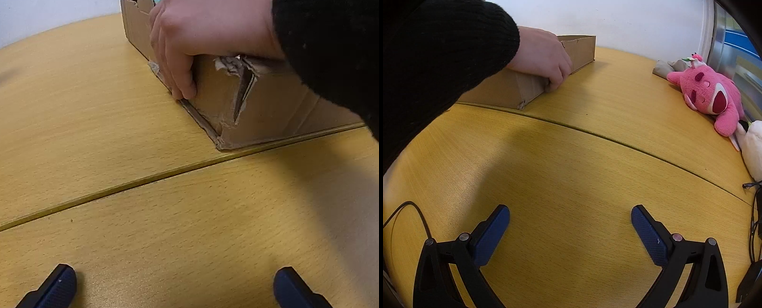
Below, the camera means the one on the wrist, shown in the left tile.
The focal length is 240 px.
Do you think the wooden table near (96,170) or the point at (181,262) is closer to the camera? point at (181,262)
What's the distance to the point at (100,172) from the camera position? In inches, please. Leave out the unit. 6.2
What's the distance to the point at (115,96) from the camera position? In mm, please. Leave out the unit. 237
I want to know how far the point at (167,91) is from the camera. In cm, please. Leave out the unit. 24.4
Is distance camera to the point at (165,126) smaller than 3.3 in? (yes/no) no
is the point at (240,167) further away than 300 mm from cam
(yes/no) no
